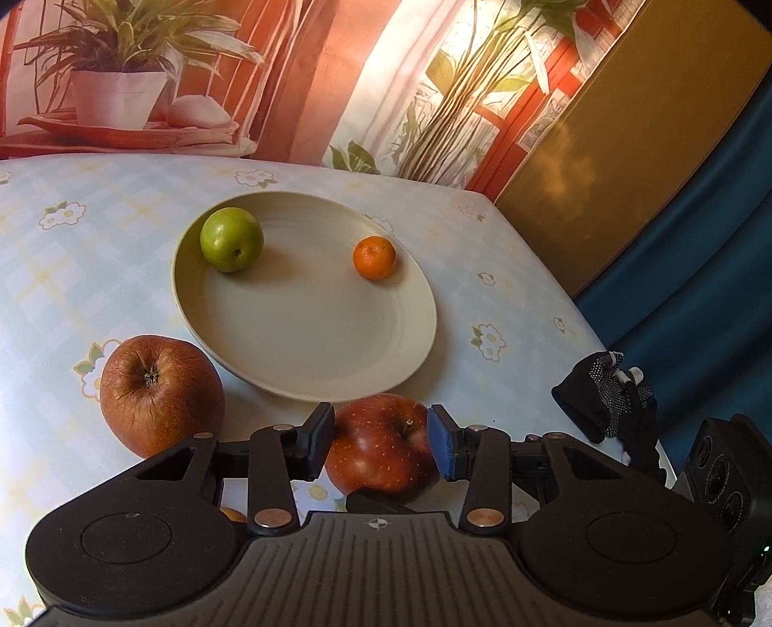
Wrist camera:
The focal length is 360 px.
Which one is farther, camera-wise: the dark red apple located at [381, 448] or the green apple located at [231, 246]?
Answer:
The green apple
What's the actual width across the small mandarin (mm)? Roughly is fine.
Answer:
~35 millimeters
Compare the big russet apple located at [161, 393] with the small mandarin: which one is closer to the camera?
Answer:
The big russet apple
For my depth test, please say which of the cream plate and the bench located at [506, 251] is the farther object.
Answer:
The bench
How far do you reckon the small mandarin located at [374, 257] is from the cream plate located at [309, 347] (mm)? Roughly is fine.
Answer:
~93 millimeters
